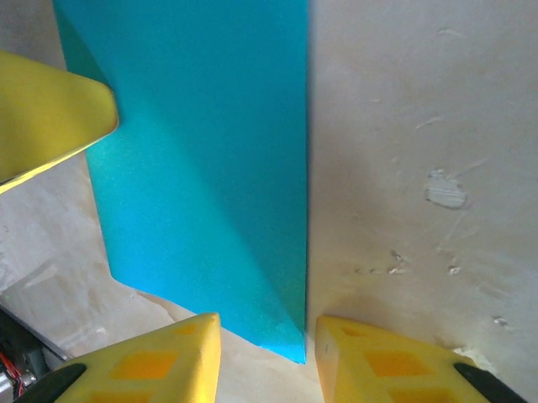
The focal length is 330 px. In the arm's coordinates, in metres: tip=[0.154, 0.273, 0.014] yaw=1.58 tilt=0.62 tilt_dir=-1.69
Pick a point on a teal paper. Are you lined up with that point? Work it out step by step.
Teal paper: pixel (198, 176)
Spot straight below the gripper: (283, 317)
Gap right in the image ≈ -0.030 m
Gap up in the image ≈ 0.038 m
Image right, in the arm's axes = (cos(yaw), sin(yaw)) = (cos(1.58), sin(1.58)) = (-0.009, 1.000)
Image up, in the arm's axes = (-sin(yaw), cos(yaw)) = (-1.000, -0.009)
Move = gap right * image right + gap up * image up = -0.030 * (-0.009, 1.000) + 0.038 * (-1.000, -0.009) = (-0.038, -0.030) m
Goal = tip + move = (0.154, 0.273) + (-0.038, -0.030) = (0.116, 0.243) m
Distance to move = sqrt((-0.038)^2 + (-0.030)^2) = 0.048 m
Lined up (within 0.02 m)? 0.048 >= 0.02, so no
